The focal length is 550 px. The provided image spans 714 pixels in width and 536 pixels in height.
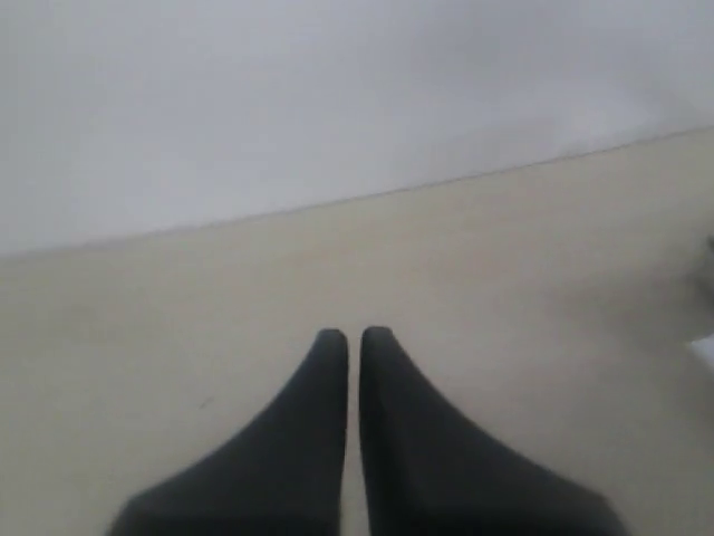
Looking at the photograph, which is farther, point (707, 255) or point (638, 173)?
point (638, 173)

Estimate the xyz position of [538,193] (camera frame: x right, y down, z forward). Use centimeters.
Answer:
(16.3, -4.4, 49.0)

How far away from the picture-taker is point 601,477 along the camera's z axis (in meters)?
0.323

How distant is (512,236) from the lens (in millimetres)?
456

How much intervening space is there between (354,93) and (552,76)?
0.164 m

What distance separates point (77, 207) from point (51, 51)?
0.131m

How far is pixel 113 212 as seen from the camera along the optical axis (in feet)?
1.430

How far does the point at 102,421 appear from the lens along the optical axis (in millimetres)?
354

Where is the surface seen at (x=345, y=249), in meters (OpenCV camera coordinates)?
(-0.008, 0.005, 0.452)

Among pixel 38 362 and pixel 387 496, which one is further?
pixel 38 362

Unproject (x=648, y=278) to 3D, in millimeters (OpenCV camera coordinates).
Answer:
(224, 27, 423)

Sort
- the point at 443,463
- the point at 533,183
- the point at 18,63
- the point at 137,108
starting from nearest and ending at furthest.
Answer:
the point at 443,463 → the point at 18,63 → the point at 137,108 → the point at 533,183

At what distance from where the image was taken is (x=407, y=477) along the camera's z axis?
6.1 centimetres

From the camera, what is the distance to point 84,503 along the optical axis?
32.0cm

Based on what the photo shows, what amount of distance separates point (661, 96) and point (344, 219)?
0.980 feet

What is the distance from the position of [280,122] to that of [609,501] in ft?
1.060

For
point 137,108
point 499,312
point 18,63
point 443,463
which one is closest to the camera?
point 443,463

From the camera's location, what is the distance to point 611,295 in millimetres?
413

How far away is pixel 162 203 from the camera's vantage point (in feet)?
1.442

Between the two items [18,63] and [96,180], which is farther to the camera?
[96,180]

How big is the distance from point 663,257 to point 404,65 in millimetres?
253

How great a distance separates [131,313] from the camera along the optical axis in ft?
1.356

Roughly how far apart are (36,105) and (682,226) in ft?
1.608
